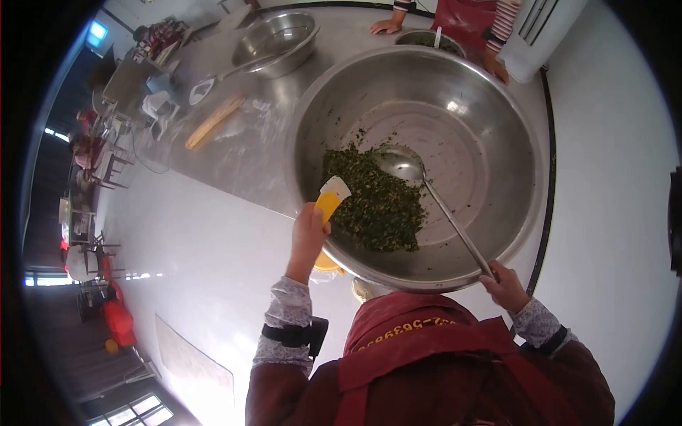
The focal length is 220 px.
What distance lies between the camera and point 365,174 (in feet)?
1.971

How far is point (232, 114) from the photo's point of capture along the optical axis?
0.712 meters

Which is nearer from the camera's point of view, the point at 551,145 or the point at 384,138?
the point at 384,138

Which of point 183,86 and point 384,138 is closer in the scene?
point 384,138

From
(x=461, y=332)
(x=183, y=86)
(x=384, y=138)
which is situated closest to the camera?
(x=461, y=332)

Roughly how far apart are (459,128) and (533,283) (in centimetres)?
98.0

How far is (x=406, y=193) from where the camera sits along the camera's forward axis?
23.62 inches

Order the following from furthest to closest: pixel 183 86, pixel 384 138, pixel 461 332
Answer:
pixel 183 86, pixel 384 138, pixel 461 332

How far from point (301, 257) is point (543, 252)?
1.282 meters

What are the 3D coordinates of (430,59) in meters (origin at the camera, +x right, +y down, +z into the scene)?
(0.220, -0.467, 0.474)

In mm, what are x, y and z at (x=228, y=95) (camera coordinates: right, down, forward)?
(-577, -576, 750)

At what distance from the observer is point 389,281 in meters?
0.429

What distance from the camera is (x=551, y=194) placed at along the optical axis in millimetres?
891

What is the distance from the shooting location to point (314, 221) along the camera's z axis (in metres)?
0.356

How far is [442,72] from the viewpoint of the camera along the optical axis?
0.496m

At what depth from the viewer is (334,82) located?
19.30 inches

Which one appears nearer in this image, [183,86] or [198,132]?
[198,132]

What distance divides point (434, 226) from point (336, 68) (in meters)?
0.516

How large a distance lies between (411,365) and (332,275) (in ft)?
2.556

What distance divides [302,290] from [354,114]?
0.548m

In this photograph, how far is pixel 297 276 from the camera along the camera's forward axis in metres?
0.316

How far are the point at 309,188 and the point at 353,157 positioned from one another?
7.44 inches

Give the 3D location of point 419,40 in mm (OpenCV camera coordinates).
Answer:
(251, -699, 599)
